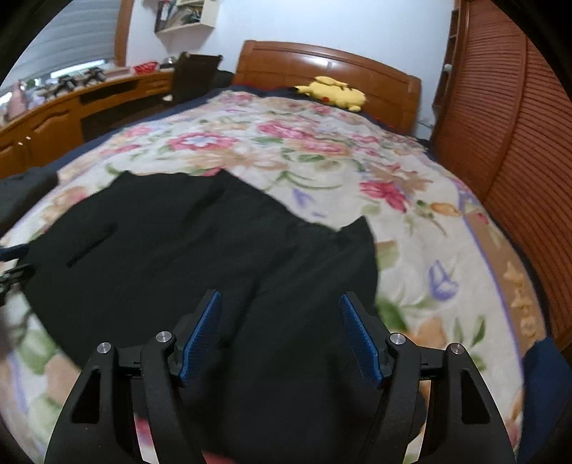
Taking the surface at (153,185) as the closer one, how much farther is the surface at (335,181), in centimeters? Digits only.
15.8

Find the distance between the surface at (232,213) and the surface at (292,170). I need it in centimeters. Digits only.
23.8

What's nearer the camera in this picture, the surface at (422,153) or the surface at (292,170)?
surface at (292,170)

Distance of the surface at (427,226) from the lens, in centimeters? Digits only.
39.3

Note to self: check how much farther the surface at (437,124) is from the camera than the surface at (232,213). I need it in centimeters. Digits only.
73.2

